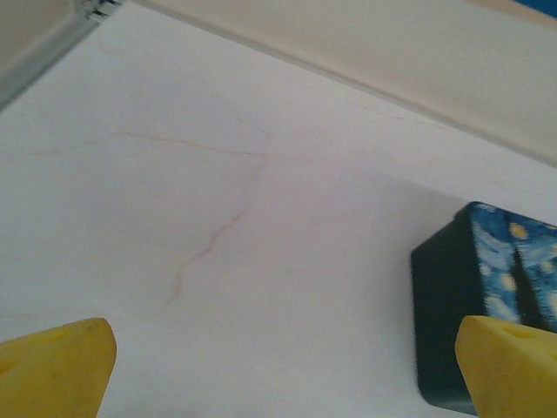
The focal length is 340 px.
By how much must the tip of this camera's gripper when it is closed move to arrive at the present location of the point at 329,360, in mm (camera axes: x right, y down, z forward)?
(33, 68, 137)

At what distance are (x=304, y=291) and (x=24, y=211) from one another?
0.665ft

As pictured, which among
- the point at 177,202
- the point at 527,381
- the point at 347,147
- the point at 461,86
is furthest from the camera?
the point at 461,86

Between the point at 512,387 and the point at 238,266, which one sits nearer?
the point at 512,387

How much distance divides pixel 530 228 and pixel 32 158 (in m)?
0.37

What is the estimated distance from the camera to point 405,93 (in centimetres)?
44.4

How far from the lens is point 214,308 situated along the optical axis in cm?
23.0

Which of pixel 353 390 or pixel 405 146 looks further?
pixel 405 146

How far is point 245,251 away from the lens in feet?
0.85

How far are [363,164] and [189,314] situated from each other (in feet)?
0.72

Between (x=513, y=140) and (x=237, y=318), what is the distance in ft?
1.45

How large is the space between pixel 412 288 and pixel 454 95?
27.8 cm

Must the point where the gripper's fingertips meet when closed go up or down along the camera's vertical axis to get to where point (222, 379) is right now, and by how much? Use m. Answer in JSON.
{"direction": "down", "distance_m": 0.070}

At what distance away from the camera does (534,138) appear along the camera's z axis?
448 mm

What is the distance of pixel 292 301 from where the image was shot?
24.6cm

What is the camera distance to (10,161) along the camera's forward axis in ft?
0.81

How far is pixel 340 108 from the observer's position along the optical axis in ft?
1.25

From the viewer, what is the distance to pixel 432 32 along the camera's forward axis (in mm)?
376

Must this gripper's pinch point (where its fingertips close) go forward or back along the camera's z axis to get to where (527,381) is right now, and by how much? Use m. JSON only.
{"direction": "back", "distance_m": 0.025}

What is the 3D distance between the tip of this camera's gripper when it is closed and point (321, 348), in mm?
155

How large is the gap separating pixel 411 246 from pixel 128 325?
23.2 centimetres

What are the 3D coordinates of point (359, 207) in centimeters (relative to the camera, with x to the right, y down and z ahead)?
(7.2, -0.1, 31.0)

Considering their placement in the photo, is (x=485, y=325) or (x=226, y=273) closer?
(x=485, y=325)

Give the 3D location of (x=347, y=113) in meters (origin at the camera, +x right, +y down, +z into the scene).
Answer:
(0.076, -0.105, 0.380)

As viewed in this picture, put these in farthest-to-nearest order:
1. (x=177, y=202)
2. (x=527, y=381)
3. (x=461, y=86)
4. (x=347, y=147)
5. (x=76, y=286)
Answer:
(x=461, y=86), (x=347, y=147), (x=177, y=202), (x=76, y=286), (x=527, y=381)

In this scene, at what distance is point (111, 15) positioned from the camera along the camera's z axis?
36.9cm

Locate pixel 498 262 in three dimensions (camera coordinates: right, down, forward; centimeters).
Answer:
(14.0, 3.5, 21.7)
